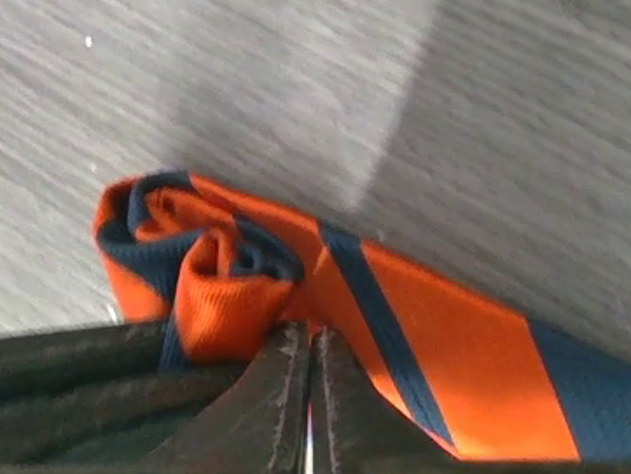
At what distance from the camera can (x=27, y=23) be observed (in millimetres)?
163

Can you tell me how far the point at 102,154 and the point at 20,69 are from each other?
0.089ft

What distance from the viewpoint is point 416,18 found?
12.0cm

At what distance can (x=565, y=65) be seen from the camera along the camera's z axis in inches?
4.42

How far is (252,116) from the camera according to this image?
0.475ft

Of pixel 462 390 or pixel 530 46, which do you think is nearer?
pixel 530 46

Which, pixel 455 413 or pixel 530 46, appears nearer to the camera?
pixel 530 46

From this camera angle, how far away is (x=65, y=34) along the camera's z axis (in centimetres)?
15.9

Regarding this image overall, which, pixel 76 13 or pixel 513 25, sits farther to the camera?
pixel 76 13

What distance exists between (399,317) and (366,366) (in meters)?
0.012

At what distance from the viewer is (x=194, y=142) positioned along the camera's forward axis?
6.12 inches

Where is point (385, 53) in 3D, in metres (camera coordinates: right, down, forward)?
(0.012, -0.030, 0.126)

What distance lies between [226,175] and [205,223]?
1.2cm

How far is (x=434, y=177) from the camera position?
132mm

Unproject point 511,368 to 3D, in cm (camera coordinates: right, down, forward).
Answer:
(3.5, 2.3, 13.3)

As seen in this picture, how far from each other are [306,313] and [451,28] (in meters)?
0.059

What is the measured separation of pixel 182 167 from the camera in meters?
0.160

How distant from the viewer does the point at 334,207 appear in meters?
0.145

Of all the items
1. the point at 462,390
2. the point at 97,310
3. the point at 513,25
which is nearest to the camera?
the point at 513,25

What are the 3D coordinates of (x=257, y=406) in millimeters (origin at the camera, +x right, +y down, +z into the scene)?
(-7, 22, 97)

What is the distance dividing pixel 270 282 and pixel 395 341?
27mm

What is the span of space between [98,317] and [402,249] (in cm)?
9.6

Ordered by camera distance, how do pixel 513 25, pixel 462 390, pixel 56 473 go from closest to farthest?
pixel 56 473, pixel 513 25, pixel 462 390
